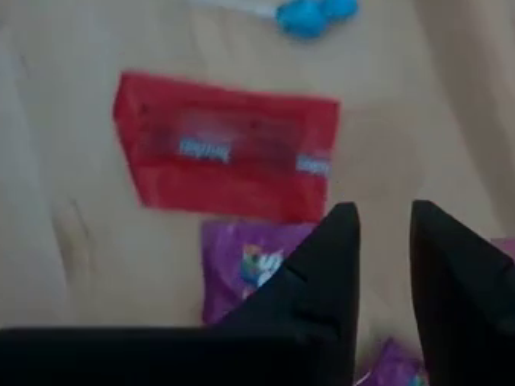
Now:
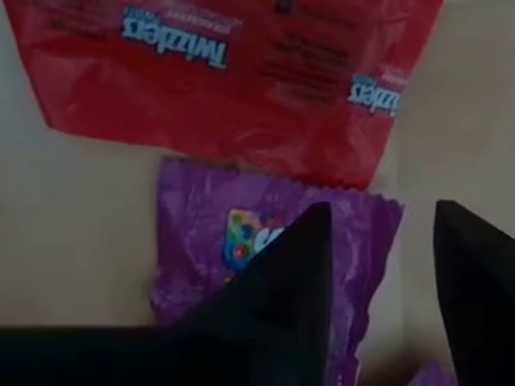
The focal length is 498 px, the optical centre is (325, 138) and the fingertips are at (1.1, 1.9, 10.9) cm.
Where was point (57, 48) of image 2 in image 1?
[147, 163]
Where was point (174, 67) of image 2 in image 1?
[204, 165]
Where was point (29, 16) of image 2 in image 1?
[134, 149]
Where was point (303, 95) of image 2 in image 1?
[273, 171]
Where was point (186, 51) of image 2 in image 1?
[210, 156]
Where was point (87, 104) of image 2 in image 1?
[163, 191]
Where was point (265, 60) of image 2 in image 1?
[249, 155]
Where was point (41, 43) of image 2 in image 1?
[140, 162]
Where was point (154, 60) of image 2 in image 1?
[194, 163]
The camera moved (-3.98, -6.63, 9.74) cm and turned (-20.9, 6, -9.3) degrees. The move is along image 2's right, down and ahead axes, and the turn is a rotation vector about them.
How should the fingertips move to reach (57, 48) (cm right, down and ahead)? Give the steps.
In image 1: (147, 163)
Lens distortion: small
Corrected for the turn = (147, 163) rotated by (20.9, -6, 9.3) degrees = (86, -65)
Shift in y = -65 − 48 = -113 px
Pixels from centre = -65 − 138 = -203 px
Depth = (focal length × move down − pixels from centre × move ahead) ÷ shift = (498 × (-6.63) − (-203) × 9.74) ÷ (-113) = (-3301.74 − (-1977.22)) ÷ (-113) = -1324.52 ÷ (-113) = 11.7 cm
Right of the camera = (x − centre x) × depth ÷ focal length = (57 − 325) × 11.7 ÷ 498 = -6.3 cm
Down from the camera = (y − centre y) × depth ÷ focal length = (48 − 138) × 11.7 ÷ 498 = -2.1 cm
Offset = (right, down, depth) − fingertips = (-6.3, -2.1, 11.7) − (1.1, 1.9, 10.9) = (-7.4, -4.0, 0.8) cm
Between the fingers? no
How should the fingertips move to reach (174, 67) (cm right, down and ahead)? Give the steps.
In image 1: (204, 165)
Lens distortion: small
Corrected for the turn = (204, 165) rotated by (20.9, -6, 9.3) degrees = (151, -50)
Shift in y = -50 − 67 = -117 px
Pixels from centre = -50 − 138 = -188 px
Depth = (focal length × move down − pixels from centre × move ahead) ÷ shift = (498 × (-6.63) − (-188) × 9.74) ÷ (-117) = (-3301.74 − (-1831.12)) ÷ (-117) = -1470.62 ÷ (-117) = 12.6 cm
Right of the camera = (x − centre x) × depth ÷ focal length = (174 − 325) × 12.6 ÷ 498 = -3.8 cm
Down from the camera = (y − centre y) × depth ÷ focal length = (67 − 138) × 12.6 ÷ 498 = -1.8 cm
Offset = (right, down, depth) − fingertips = (-3.8, -1.8, 12.6) − (1.1, 1.9, 10.9) = (-4.9, -3.7, 1.7) cm
Between the fingers? no
